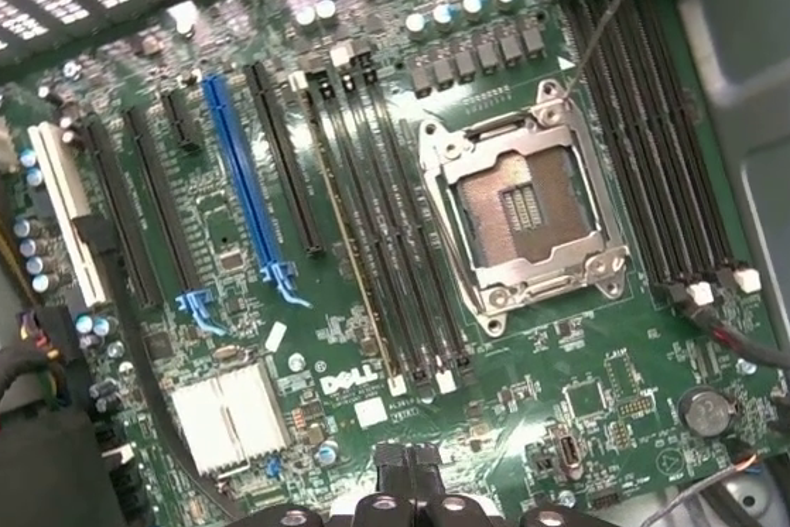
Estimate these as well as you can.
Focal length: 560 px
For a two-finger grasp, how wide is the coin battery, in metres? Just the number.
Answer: 0.024
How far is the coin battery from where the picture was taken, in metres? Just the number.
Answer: 0.249
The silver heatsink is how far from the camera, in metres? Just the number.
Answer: 0.257
